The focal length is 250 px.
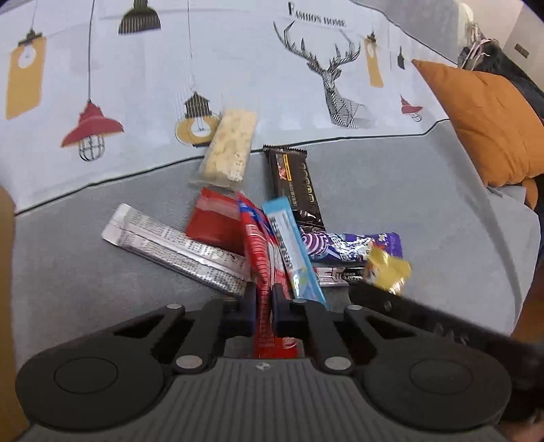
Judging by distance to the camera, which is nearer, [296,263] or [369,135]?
[296,263]

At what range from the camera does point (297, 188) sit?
26.3 cm

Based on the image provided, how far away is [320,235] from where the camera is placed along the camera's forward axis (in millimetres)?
229

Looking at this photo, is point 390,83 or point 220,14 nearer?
point 220,14

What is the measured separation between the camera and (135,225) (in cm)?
21.0

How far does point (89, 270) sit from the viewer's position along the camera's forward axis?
17.9cm

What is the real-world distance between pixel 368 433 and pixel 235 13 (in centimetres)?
43.0

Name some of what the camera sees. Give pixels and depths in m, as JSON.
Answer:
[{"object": "red packet", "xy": [262, 258], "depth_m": 0.155}, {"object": "pale crumbly bar", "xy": [231, 149], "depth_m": 0.250}]

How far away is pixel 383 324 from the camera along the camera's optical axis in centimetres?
8.1

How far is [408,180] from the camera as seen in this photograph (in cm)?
34.4

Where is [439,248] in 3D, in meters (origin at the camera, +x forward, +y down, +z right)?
(0.284, 0.027, 0.233)

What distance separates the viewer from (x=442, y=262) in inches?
10.68

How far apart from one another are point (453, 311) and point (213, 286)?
27.6 cm

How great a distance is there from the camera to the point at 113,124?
0.238m

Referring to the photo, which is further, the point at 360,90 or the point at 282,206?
the point at 360,90

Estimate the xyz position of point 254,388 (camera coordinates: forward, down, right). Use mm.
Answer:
(48, 36, -3)

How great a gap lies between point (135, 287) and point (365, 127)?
416 millimetres

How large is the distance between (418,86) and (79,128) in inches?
28.47
